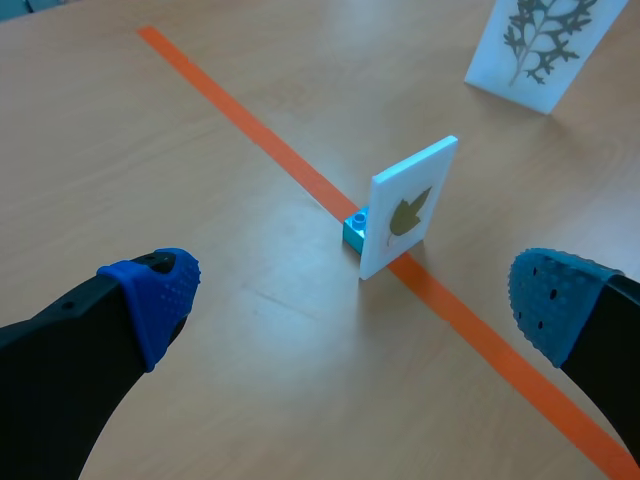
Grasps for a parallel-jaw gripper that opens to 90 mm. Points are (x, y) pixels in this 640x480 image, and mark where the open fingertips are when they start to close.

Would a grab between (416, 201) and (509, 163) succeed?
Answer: No

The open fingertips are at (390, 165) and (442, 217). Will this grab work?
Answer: Yes

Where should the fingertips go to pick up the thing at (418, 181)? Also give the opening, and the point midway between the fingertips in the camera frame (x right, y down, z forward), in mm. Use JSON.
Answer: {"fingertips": [[354, 217], [459, 179]], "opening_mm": 75, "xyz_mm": [52, -30, 237]}

